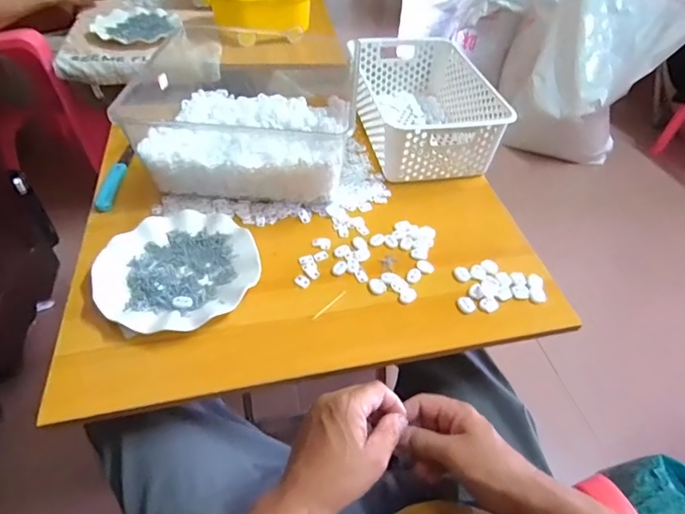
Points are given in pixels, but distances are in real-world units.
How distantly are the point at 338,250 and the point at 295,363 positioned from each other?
167 mm

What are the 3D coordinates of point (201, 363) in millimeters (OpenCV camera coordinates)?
(-148, 112, 495)

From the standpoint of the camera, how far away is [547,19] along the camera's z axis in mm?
1524

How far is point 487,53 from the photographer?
72.13 inches

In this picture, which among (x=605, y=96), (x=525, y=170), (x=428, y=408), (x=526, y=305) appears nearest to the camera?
(x=428, y=408)

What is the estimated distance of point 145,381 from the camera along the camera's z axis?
47.9 centimetres

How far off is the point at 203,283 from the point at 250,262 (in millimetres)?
61

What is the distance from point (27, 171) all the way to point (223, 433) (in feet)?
3.90

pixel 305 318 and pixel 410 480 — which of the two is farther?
pixel 305 318

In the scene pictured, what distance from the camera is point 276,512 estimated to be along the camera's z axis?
35.3 cm

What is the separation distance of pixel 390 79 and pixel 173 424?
0.69 metres

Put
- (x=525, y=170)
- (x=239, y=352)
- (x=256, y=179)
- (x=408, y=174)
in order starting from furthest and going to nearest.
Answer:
1. (x=525, y=170)
2. (x=408, y=174)
3. (x=256, y=179)
4. (x=239, y=352)

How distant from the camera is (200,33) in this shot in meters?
1.01

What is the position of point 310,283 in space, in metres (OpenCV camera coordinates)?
(-0.039, 0.033, 0.576)

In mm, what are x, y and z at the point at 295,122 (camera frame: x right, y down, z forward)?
(-75, -216, 727)

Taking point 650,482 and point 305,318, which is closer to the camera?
point 305,318

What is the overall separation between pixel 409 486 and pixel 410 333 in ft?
0.53

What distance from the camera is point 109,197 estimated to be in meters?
0.66

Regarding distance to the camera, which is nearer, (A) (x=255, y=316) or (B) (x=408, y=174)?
(A) (x=255, y=316)

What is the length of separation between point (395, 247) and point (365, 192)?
114 millimetres

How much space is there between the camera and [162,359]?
49.2 cm

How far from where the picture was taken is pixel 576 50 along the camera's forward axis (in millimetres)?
1412

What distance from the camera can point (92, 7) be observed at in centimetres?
110.2
